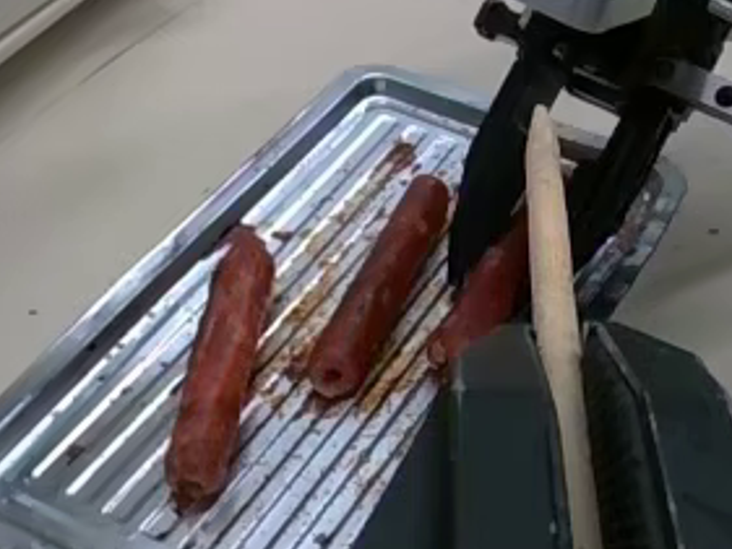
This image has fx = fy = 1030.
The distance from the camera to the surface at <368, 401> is 28.5 cm.
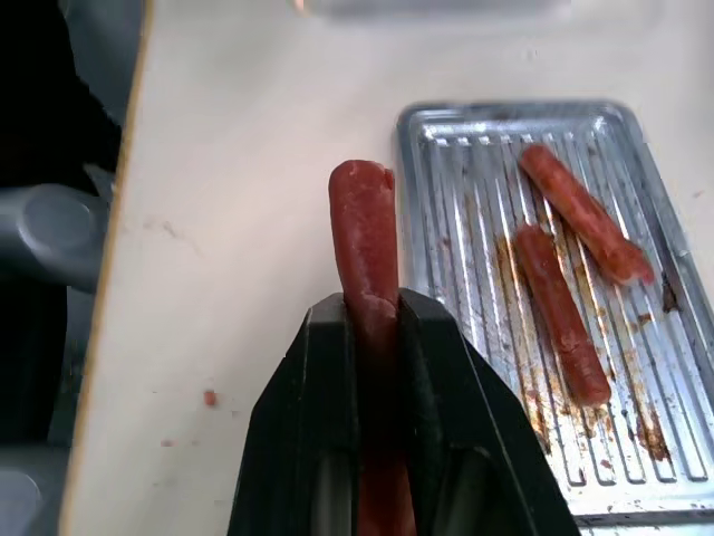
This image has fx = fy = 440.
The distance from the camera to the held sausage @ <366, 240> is 9.3 cm.
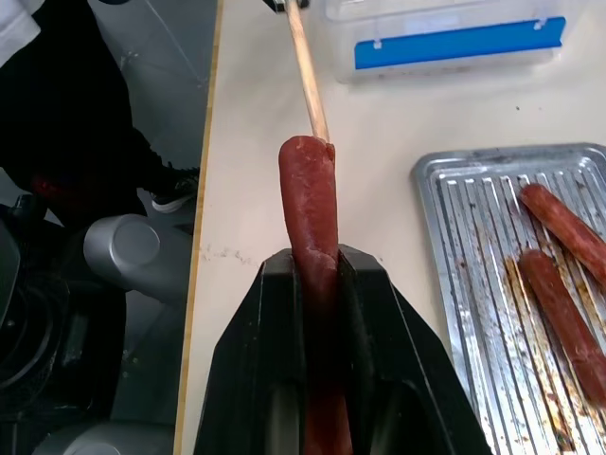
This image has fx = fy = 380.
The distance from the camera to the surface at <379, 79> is 32.7 cm.
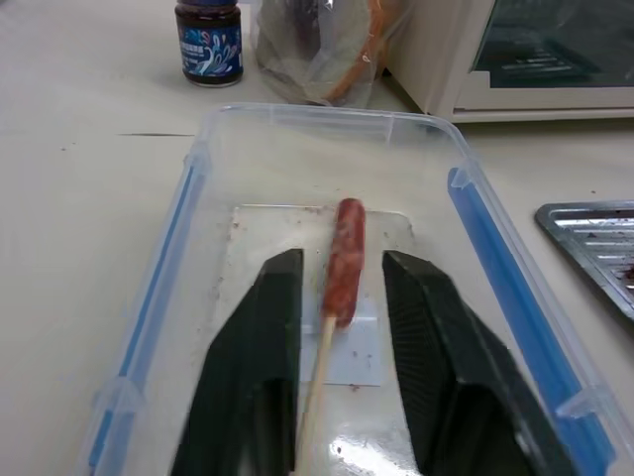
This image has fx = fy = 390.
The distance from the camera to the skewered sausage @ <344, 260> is 19.3 cm.
